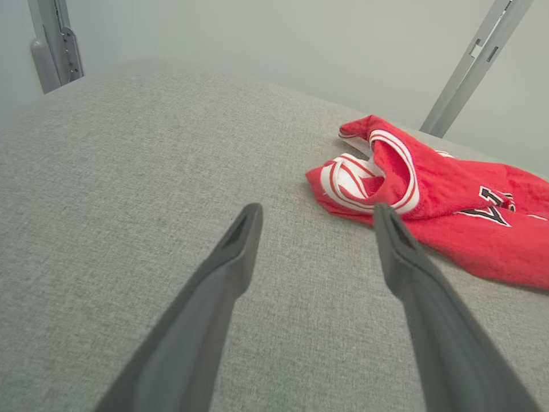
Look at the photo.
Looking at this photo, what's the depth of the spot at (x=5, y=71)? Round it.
0.58 metres from the camera.

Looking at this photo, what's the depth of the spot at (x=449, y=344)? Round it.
0.06 metres from the camera.

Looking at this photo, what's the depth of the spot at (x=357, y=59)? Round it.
0.65 metres from the camera.

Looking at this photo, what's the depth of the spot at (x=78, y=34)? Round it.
0.75 metres from the camera.

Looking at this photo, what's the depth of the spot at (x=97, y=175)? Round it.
0.23 metres from the camera.

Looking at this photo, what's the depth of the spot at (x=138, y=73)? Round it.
0.38 metres from the camera.

